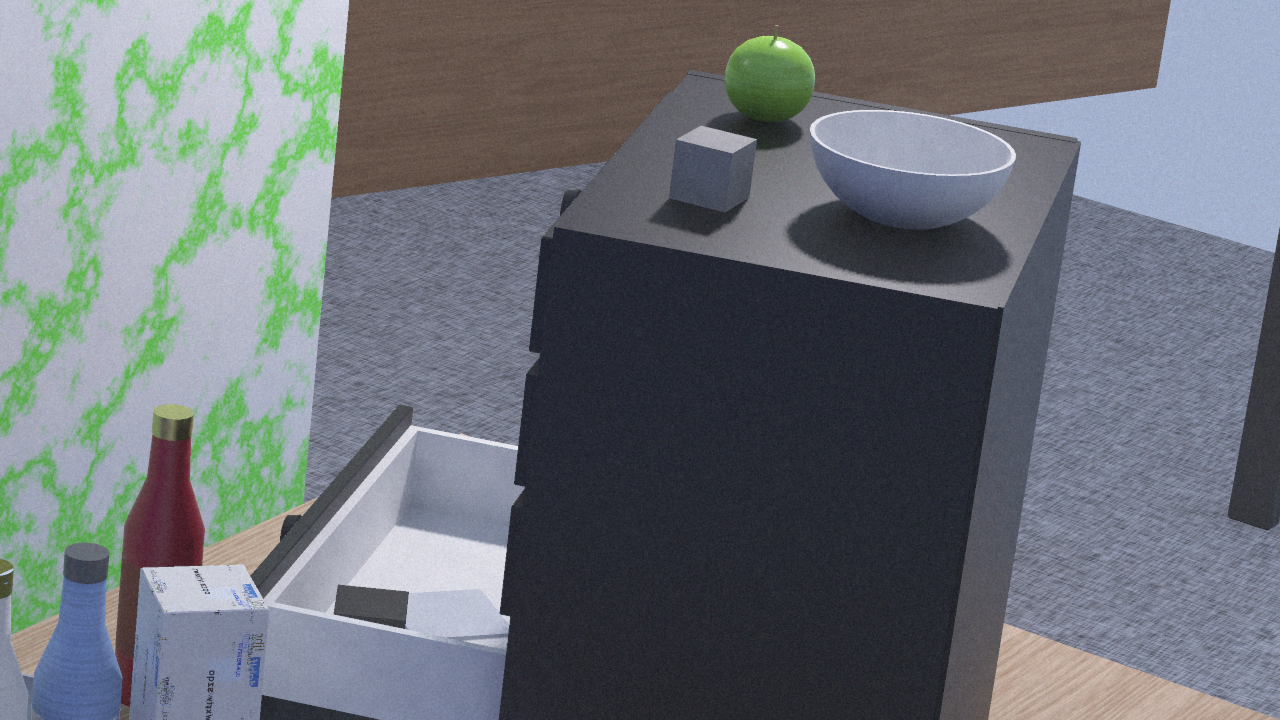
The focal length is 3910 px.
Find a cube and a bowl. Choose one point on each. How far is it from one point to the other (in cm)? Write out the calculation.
Cube: pixel (712, 168), depth ~ 261.9 cm
Bowl: pixel (909, 166), depth ~ 270.6 cm
Gap across the image ~ 13.8 cm
Depth gap = 270.6 - 261.9 = 8.7 cm
Straight-line distance = sqrt(gap across the image**2 + depth gap**2) = sqrt(13.8**2 + 8.7**2) = 16.3 cm
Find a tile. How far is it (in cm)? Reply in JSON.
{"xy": [455, 615], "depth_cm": 288.4}
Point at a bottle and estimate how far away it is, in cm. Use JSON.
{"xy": [79, 646], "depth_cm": 263.4}
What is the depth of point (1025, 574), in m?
5.671
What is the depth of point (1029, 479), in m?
6.024
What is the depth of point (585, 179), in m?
7.171
